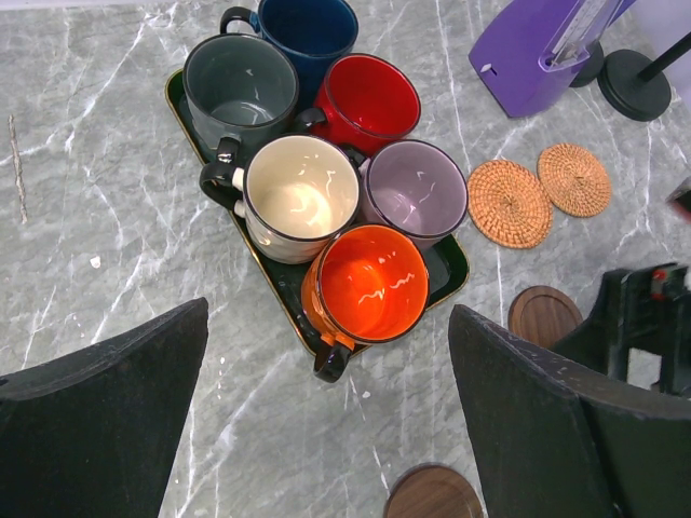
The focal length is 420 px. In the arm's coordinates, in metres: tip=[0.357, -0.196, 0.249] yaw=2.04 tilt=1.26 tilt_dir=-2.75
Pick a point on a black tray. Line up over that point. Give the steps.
Black tray: at (445, 259)
Spot straight below the gripper: (269, 375)
Offset right in the image ≈ 0.164 m
Offset up in the image ≈ 0.118 m
Image right, in the arm's axes = (cos(yaw), sin(yaw)) = (cos(2.04), sin(2.04)) = (-0.452, 0.892)
Image up, in the arm's axes = (-sin(yaw), cos(yaw)) = (-0.892, -0.452)
Move = offset right × image right + offset up × image up = 0.164 × (-0.452, 0.892) + 0.118 × (-0.892, -0.452) = (-0.179, 0.093) m
Target = tip + move = (0.357, -0.196) + (-0.179, 0.093) = (0.178, -0.103) m
Distance to move = √((-0.179)² + 0.093²) = 0.202 m
Lined up before moving (within 0.02 m)? 0.202 ≥ 0.02, so no
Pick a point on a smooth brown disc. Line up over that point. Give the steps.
Smooth brown disc: at (430, 491)
Spot straight below the gripper: (269, 375)
Offset right in the image ≈ 0.142 m
Offset up in the image ≈ -0.091 m
Image right, in the arm's axes = (cos(yaw), sin(yaw)) = (cos(2.04), sin(2.04)) = (-0.452, 0.892)
Image up, in the arm's axes = (-sin(yaw), cos(yaw)) = (-0.892, -0.452)
Move = offset right × image right + offset up × image up = 0.142 × (-0.452, 0.892) + (-0.091) × (-0.892, -0.452) = (0.017, 0.168) m
Target = tip + move = (0.357, -0.196) + (0.017, 0.168) = (0.374, -0.028) m
Distance to move = √(0.017² + 0.168²) = 0.169 m
Lined up before moving (within 0.02 m)? 0.169 ≥ 0.02, so no
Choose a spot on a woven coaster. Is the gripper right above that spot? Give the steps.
Woven coaster: at (510, 207)
Spot straight below the gripper: (269, 375)
Offset right in the image ≈ 0.247 m
Offset up in the image ≈ 0.189 m
Image right, in the arm's axes = (cos(yaw), sin(yaw)) = (cos(2.04), sin(2.04)) = (-0.452, 0.892)
Image up, in the arm's axes = (-sin(yaw), cos(yaw)) = (-0.892, -0.452)
Move = offset right × image right + offset up × image up = 0.247 × (-0.452, 0.892) + 0.189 × (-0.892, -0.452) = (-0.280, 0.135) m
Target = tip + move = (0.357, -0.196) + (-0.280, 0.135) = (0.077, -0.061) m
Distance to move = √((-0.280)² + 0.135²) = 0.311 m
Lined up (within 0.02 m)? 0.311 ≥ 0.02, so no
